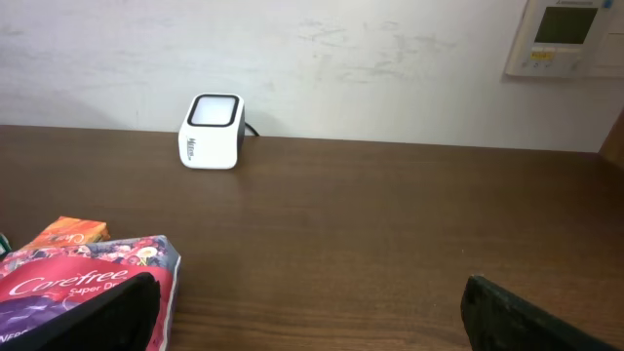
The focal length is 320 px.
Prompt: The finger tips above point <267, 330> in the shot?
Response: yes

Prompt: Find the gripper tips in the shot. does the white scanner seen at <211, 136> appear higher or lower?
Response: higher

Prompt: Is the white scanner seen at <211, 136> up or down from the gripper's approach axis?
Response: down

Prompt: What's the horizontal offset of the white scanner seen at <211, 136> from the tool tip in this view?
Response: left: 0.15 m

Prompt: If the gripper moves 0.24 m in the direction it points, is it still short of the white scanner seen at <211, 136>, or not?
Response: yes

